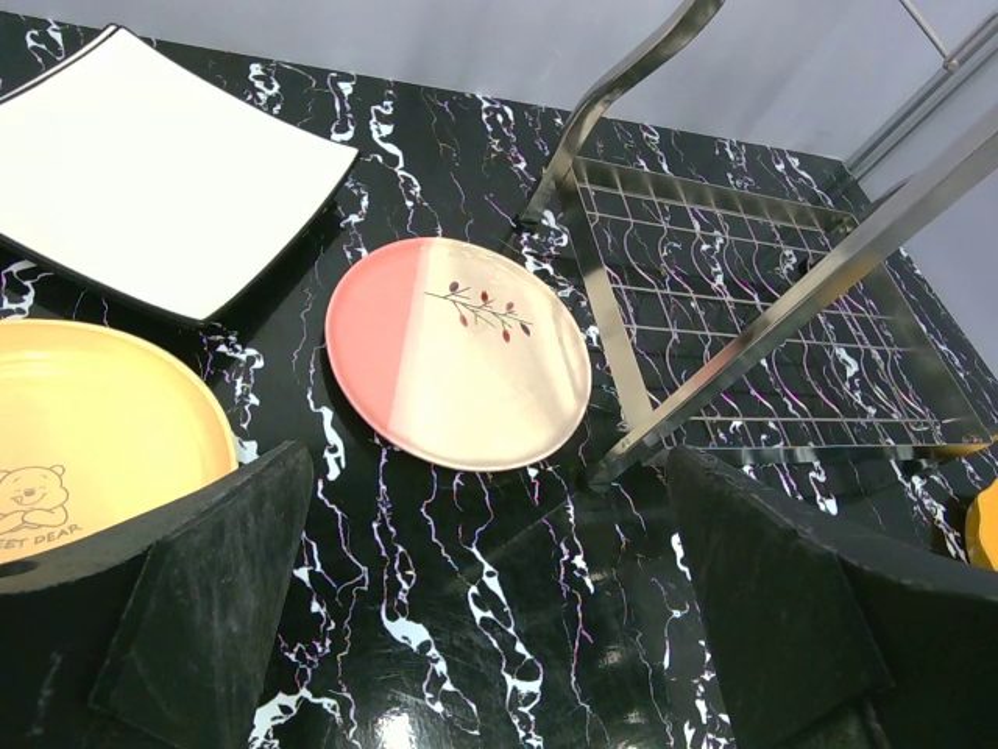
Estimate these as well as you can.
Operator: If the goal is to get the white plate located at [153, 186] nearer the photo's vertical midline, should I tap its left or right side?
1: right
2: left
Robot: 2
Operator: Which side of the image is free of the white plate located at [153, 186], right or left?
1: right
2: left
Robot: 1
